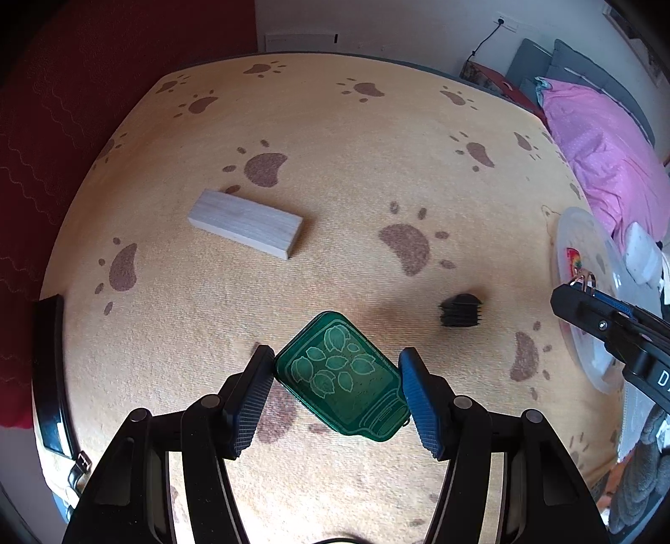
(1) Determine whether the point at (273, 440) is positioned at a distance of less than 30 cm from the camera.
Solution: yes
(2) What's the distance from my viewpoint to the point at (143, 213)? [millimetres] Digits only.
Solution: 192
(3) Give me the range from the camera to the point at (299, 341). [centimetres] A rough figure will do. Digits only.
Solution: 11
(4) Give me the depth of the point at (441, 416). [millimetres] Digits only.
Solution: 69
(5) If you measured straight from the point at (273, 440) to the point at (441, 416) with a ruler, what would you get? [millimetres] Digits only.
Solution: 121
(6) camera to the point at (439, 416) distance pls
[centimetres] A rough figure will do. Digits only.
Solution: 7
